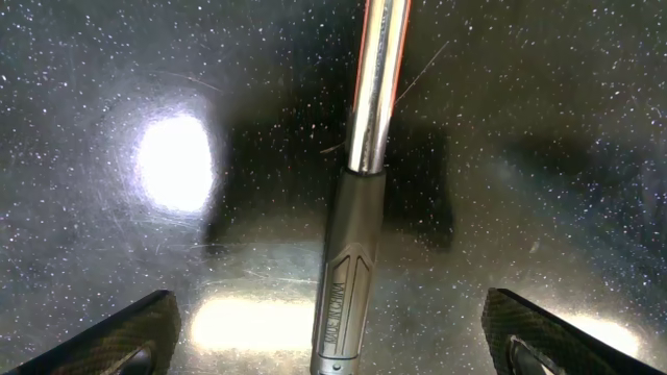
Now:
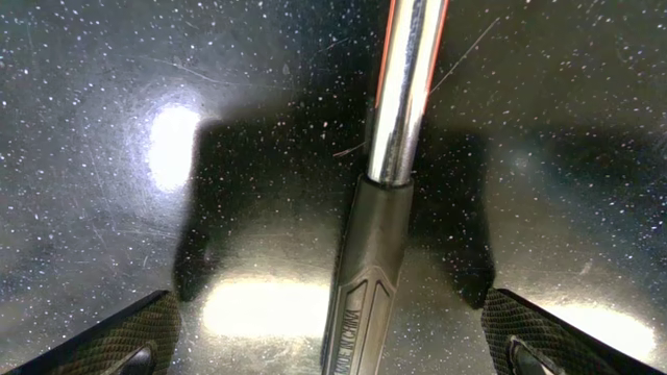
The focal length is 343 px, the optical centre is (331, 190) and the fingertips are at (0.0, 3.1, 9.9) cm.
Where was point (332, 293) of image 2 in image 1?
[321, 274]
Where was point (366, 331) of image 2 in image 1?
[350, 302]
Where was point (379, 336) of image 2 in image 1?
[361, 308]
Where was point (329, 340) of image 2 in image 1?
[319, 313]
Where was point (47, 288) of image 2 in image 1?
[69, 274]
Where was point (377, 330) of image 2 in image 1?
[360, 301]
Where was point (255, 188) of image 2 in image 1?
[255, 180]
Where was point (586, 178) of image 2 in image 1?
[528, 169]
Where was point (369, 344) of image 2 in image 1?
[353, 313]
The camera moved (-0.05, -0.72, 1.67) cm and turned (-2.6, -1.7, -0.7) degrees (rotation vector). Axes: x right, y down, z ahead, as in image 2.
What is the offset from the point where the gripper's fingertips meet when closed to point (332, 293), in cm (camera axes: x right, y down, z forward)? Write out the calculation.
Match in image 1: (321, 274)
Lens distortion: small
Corrected for the turn = (321, 274) rotated by (2.6, 1.7, 0.7) degrees = (330, 258)
Parallax in y = 258 − 293 = -35 px
Pixels from centre = 258 − 190 = 68 px
Depth = (focal length × move down − pixels from centre × move ahead) / parallax = (343 × (-0.72) − 68 × 1.67) / (-35) = (-246.96 − 113.56) / (-35) = -360.52 / (-35) = 10.3 cm
Right of the camera = (x − centre x) × depth / focal length = (332 − 331) × 10.3 / 343 = 0.0 cm
Down from the camera = (y − centre y) × depth / focal length = (293 − 190) × 10.3 / 343 = 3.1 cm
From the fingertips = (right, down, depth) − fingertips = (0.0, 3.1, 10.3) − (0.0, 3.1, 9.9) = (0.0, 0.0, 0.4) cm
Would closing now pinch that exact spot? yes
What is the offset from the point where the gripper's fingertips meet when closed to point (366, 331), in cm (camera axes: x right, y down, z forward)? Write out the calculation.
Match in image 1: (350, 302)
Lens distortion: small
Corrected for the turn = (350, 302) rotated by (2.6, 1.7, 0.7) degrees = (359, 286)
Parallax in y = 286 − 331 = -45 px
Pixels from centre = 286 − 190 = 96 px
Depth = (focal length × move down − pixels from centre × move ahead) / parallax = (343 × (-0.72) − 96 × 1.67) / (-45) = (-246.96 − 160.32) / (-45) = -407.28 / (-45) = 9.1 cm
Right of the camera = (x − centre x) × depth / focal length = (366 − 331) × 9.1 / 343 = 0.9 cm
Down from the camera = (y − centre y) × depth / focal length = (331 − 190) × 9.1 / 343 = 3.7 cm
From the fingertips = (right, down, depth) − fingertips = (0.9, 3.7, 9.1) − (0.0, 3.1, 9.9) = (0.9, 0.6, -0.8) cm
Would closing now pinch that exact spot? yes
